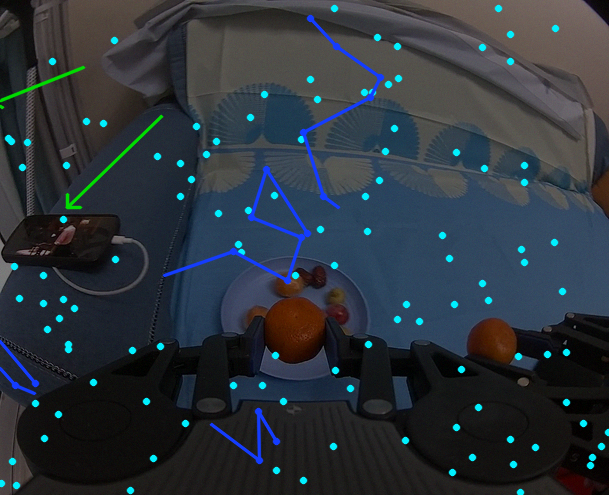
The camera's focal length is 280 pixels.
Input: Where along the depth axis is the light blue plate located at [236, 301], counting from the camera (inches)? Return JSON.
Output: {"result_in": 15.5}
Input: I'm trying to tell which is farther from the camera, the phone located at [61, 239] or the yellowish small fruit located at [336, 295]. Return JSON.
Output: {"result": "yellowish small fruit"}
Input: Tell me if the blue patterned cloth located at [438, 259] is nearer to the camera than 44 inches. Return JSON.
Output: {"result": true}
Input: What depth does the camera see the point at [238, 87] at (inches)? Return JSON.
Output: {"result_in": 22.7}
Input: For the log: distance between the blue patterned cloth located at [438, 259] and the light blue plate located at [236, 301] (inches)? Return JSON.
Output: {"result_in": 14.8}
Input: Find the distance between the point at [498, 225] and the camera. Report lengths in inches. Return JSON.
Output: {"result_in": 23.0}
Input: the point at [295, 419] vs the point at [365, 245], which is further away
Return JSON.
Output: {"result": "point at [365, 245]"}
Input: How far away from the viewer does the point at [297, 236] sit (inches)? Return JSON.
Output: {"result_in": 20.6}
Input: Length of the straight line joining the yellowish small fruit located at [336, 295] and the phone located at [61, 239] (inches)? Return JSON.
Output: {"result_in": 14.5}
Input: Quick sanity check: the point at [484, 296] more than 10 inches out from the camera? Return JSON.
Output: {"result": true}
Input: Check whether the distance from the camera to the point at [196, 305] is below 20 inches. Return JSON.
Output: {"result": true}
